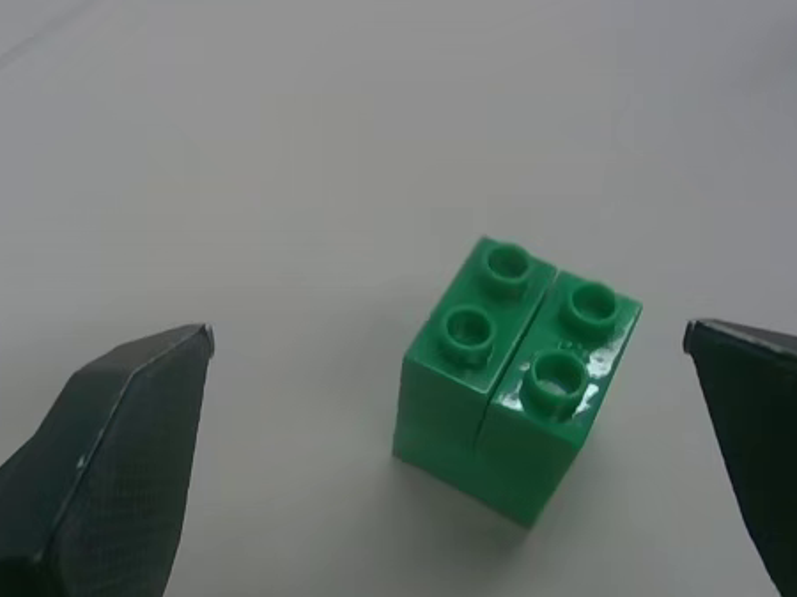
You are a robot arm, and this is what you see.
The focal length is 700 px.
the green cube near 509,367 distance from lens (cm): 11.9
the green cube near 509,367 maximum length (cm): 4.5
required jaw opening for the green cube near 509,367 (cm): 3.2
